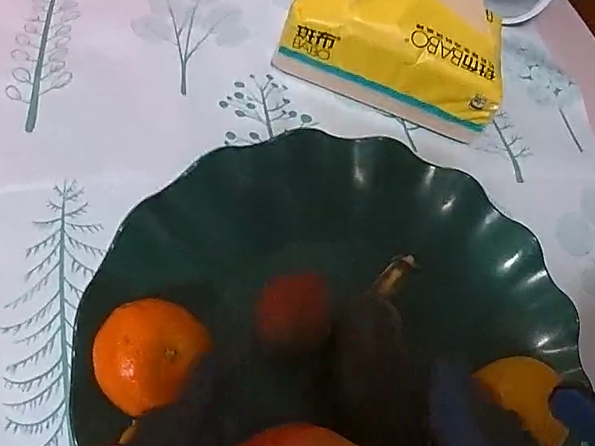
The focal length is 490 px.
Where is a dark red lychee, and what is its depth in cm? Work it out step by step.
Location: (293, 308)
Edge pixels: (290, 275), (294, 351)
Size in pixels = √((294 − 290)² + (351 − 275)²) = 76 px
Physical size ≈ 3.2 cm
Depth = focal length × physical size / size in pixels = 490 × 3.2 / 76 = 20.6 cm
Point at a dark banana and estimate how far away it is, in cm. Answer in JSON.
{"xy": [375, 340], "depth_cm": 19.4}
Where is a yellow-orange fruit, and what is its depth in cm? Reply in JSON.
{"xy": [519, 396], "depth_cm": 18.3}
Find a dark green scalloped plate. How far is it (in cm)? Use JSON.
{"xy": [487, 212], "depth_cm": 25.3}
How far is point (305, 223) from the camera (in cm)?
23.8
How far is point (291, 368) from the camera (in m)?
0.204
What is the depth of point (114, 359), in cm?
15.7
